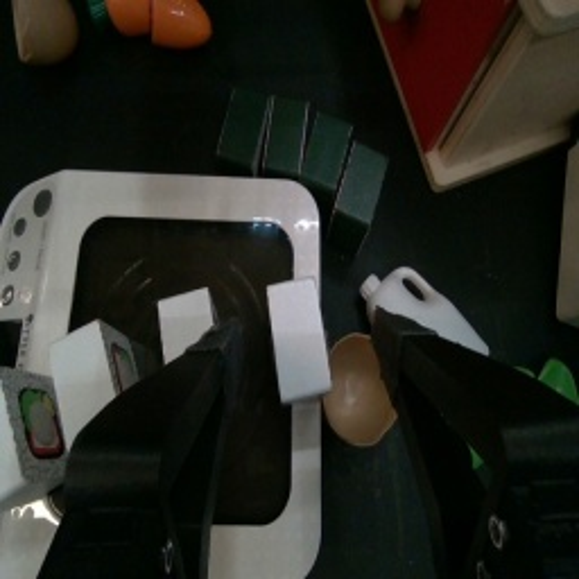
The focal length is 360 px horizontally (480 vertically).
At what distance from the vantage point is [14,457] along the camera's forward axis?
12.7 centimetres

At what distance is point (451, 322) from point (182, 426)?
0.503ft

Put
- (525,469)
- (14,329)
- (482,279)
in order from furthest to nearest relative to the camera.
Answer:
(482,279), (14,329), (525,469)

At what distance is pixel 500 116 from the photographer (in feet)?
0.641

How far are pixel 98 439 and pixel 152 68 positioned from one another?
0.747ft

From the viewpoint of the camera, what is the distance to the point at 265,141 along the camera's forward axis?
0.623 ft

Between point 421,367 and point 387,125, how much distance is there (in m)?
0.172

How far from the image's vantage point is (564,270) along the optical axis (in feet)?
0.696

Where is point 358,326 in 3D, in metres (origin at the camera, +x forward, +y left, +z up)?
(0.205, -0.040, -0.016)

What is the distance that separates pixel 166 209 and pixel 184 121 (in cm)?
7.8

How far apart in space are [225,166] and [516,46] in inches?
5.61

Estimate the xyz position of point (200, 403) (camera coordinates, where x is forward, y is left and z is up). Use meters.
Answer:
(0.094, 0.024, -0.022)

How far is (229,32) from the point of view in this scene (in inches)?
10.06

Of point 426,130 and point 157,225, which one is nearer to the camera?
point 157,225

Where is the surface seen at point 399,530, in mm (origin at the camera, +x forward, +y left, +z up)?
(185, -58, -94)

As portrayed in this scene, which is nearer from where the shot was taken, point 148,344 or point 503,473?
point 503,473

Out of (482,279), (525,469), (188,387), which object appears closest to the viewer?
(525,469)

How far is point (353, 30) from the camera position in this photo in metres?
0.260

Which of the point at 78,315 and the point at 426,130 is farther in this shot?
the point at 426,130

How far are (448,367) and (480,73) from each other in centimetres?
13.3

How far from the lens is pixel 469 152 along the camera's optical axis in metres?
0.218

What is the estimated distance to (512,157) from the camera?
227mm

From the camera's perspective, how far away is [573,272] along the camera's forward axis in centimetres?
20.6
